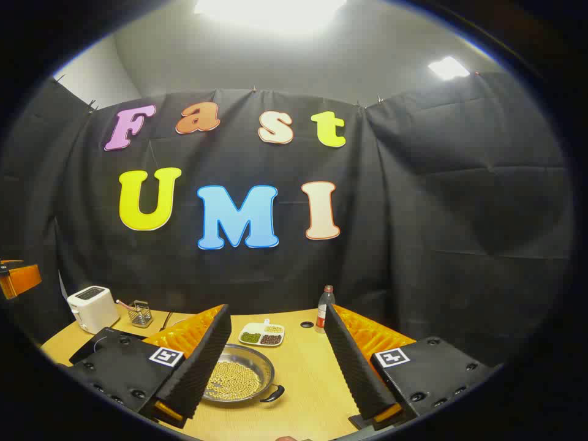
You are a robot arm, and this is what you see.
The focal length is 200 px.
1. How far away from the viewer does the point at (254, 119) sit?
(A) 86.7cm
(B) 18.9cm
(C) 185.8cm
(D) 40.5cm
(A) 86.7cm
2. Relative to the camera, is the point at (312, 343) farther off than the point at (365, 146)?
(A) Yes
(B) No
(B) No
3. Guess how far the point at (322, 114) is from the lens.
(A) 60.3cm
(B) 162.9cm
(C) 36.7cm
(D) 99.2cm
(D) 99.2cm
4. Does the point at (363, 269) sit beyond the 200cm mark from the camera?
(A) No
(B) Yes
(A) No
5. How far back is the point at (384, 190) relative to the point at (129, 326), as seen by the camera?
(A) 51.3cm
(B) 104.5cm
(A) 51.3cm
